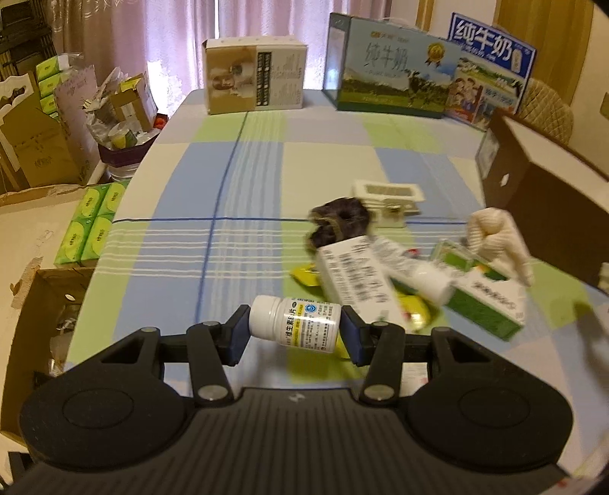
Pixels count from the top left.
Operator: From the camera's point of view, is the surface at (419,406) more than 0.1 meters away?
Robot: No.
Operator: Nearer to camera: the surface at (124,58), or the surface at (314,376)?
Robot: The surface at (314,376).
Operator: how about the surface at (187,154), is it farther than 0.69 meters from the camera
Robot: No.
Operator: How far is the surface at (124,58) from the surface at (166,456)?
Robot: Approx. 1.660 meters.
